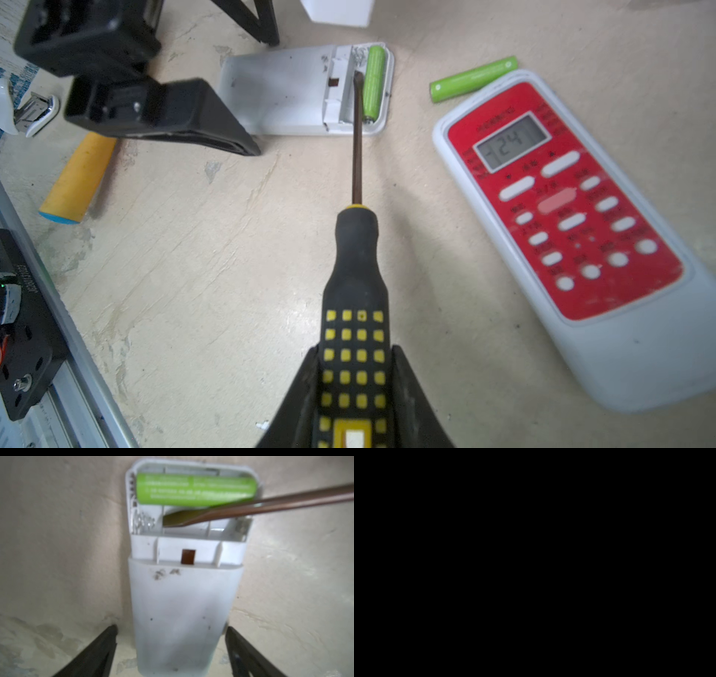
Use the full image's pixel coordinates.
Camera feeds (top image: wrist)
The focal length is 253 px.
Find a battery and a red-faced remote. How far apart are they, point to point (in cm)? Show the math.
Battery: pixel (373, 81), depth ≈ 14.9 cm
Red-faced remote: pixel (562, 217), depth ≈ 10.3 cm
Gap in the image plane ≈ 10.6 cm
Depth gap = 14.9 - 10.3 = 4.6 cm
Total distance = sqrt(gap in the image plane^2 + depth gap^2) = sqrt(10.6^2 + 4.6^2) = 11.6 cm
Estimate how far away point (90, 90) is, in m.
0.115
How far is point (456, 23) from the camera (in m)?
0.151
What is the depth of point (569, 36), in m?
0.130
